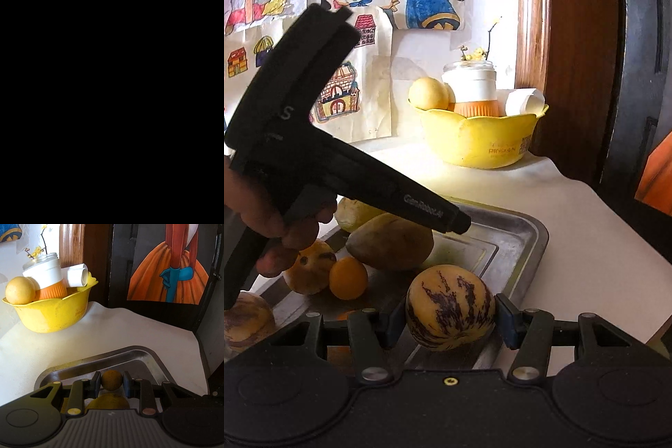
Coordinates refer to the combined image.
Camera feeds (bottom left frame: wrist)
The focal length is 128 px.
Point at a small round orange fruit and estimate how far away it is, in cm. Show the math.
Location: (111, 380)
Endpoints: (111, 369), (111, 391)
Apparent size = 391 − 369 = 22 px
True size ≈ 2.5 cm
Distance from the camera = focal length × true size ÷ apparent size = 128 × 2.5 ÷ 22 = 14.5 cm
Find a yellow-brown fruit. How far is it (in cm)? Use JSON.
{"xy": [108, 401], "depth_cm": 12.3}
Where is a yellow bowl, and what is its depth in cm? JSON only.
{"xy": [53, 318], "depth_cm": 21.6}
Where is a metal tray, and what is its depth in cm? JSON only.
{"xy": [155, 361], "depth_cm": 19.8}
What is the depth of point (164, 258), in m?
0.488
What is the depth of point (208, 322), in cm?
98.0
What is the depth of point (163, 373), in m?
0.182
